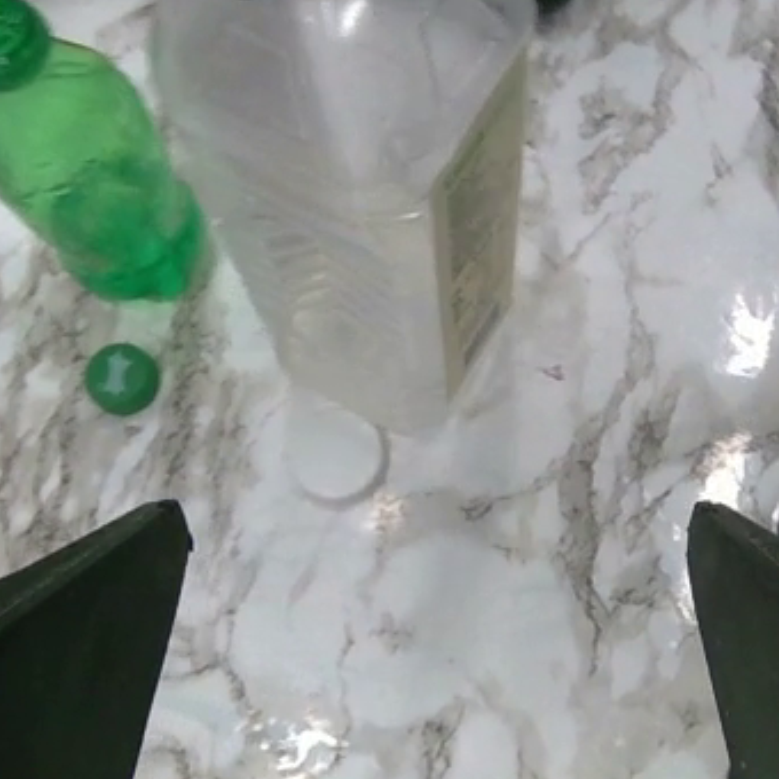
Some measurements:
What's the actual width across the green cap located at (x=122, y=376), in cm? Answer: 3.1
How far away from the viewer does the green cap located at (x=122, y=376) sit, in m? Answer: 0.376
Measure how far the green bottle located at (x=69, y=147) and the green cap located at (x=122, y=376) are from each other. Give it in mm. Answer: 111
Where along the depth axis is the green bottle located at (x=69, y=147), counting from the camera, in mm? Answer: 292
